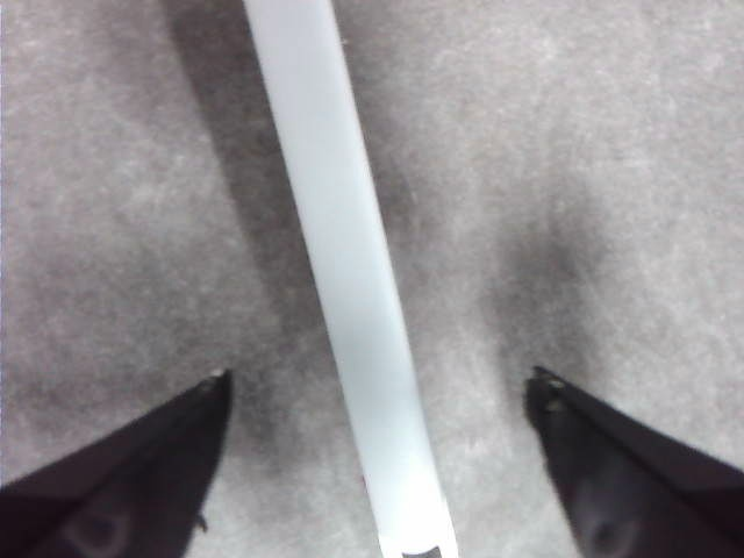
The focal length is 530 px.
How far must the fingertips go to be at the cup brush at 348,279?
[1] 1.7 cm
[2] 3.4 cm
2

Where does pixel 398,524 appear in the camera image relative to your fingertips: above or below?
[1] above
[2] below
2

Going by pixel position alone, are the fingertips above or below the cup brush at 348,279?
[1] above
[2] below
2

